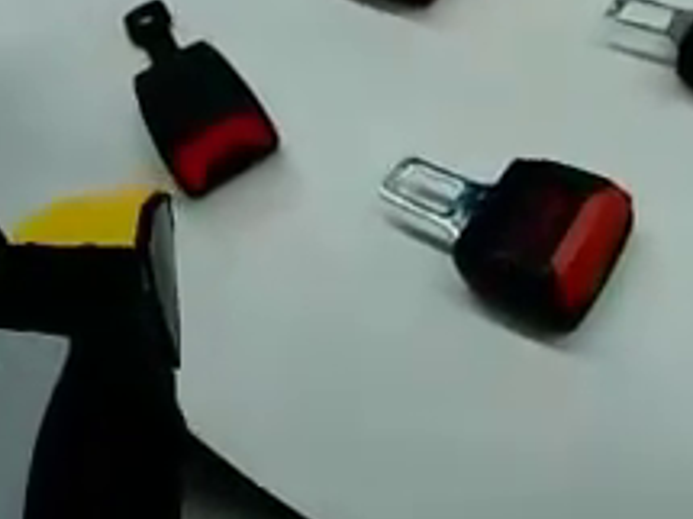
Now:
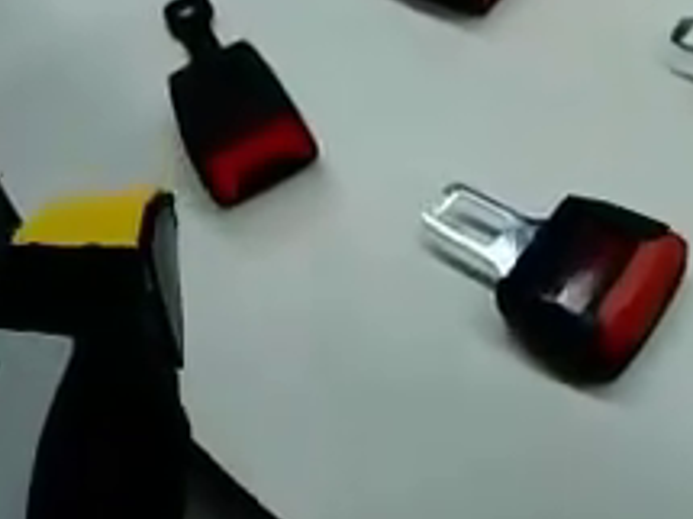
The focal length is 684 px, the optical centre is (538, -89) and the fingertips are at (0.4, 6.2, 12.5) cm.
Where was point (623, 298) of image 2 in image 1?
[574, 252]
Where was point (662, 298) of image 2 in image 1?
[612, 250]
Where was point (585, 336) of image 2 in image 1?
[541, 291]
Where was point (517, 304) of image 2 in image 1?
[475, 265]
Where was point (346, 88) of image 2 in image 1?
[302, 81]
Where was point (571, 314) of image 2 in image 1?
[525, 270]
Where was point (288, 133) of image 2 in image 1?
[250, 124]
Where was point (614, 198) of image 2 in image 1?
[558, 158]
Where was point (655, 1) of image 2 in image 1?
out of view
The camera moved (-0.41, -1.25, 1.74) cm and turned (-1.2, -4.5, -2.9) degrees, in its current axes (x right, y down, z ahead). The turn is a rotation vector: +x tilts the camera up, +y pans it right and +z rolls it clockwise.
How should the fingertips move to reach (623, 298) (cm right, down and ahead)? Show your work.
Match in image 1: (574, 252)
Lens distortion: too large to triangulate
Depth ≈ 17.6 cm
Right of the camera ≈ 2.5 cm
Down from the camera ≈ 11.3 cm
Offset = (right, down, depth) - fingertips = (2.5, 11.3, 17.6) - (0.4, 6.2, 12.5) = (2.1, 5.1, 5.1) cm
Between the fingers? no
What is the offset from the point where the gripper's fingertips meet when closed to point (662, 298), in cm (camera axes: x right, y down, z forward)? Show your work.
Match in image 1: (612, 250)
Lens distortion: too large to triangulate
Depth ≈ 18.4 cm
Right of the camera ≈ 3.8 cm
Down from the camera ≈ 11.9 cm
Offset = (right, down, depth) - fingertips = (3.8, 11.9, 18.4) - (0.4, 6.2, 12.5) = (3.4, 5.7, 5.9) cm
Between the fingers? no
